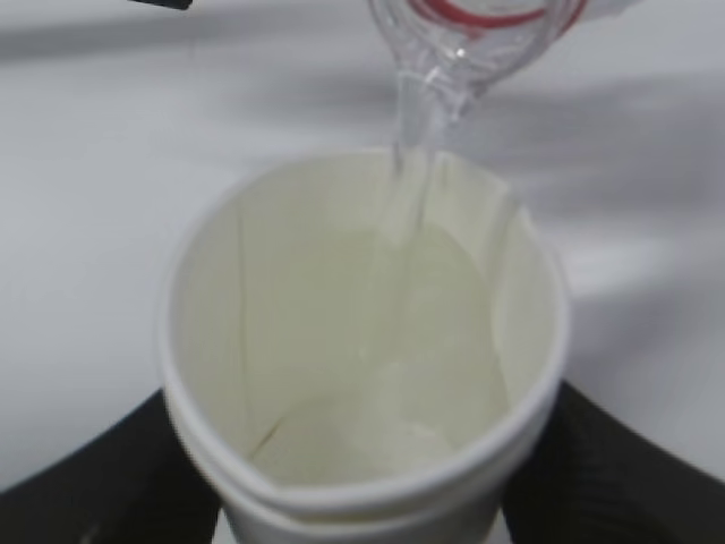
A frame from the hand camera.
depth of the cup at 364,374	15.3 cm.
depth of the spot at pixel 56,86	36.9 cm.
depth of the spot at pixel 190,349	9.4 cm.
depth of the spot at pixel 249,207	10.8 cm.
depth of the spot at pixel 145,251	25.8 cm.
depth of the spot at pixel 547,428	8.4 cm.
